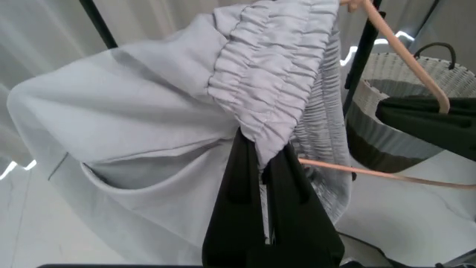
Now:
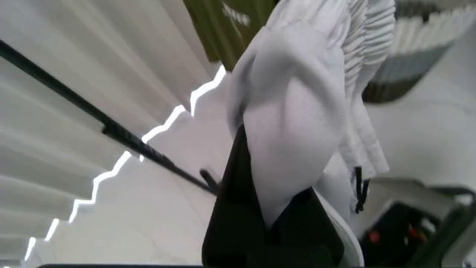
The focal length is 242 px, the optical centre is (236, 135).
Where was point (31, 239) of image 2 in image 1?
[11, 164]
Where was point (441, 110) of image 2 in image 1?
[425, 198]
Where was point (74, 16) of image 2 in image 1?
out of view
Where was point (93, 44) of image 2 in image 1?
[145, 17]
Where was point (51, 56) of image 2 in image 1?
[106, 13]
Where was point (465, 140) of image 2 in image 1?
[436, 233]
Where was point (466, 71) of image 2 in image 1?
[460, 173]
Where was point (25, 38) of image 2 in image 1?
out of view
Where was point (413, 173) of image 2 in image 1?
[380, 245]
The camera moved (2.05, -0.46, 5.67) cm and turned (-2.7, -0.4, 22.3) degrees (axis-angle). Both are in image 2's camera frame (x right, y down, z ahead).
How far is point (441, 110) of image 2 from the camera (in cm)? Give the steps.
Match in image 1: (425, 198)
Lens distortion: small
Corrected for the turn = (425, 198) rotated by (2.7, 0.4, -22.3) degrees = (435, 110)
Parallax in x = 435 - 441 = -6 px, too small to triangulate
Estimated depth ≈ 106.8 cm
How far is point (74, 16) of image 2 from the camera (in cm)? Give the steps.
Match in image 1: out of view, so can't triangulate
Estimated depth ≈ 92.1 cm
